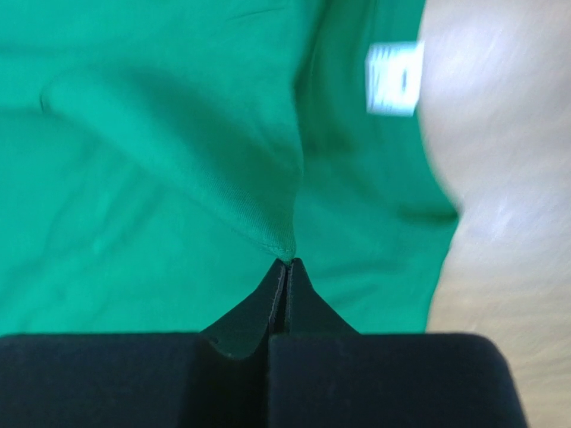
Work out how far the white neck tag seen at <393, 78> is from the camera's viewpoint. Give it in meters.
Maybe 0.224 m.
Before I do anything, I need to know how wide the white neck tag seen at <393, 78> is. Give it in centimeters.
3.2 cm wide.
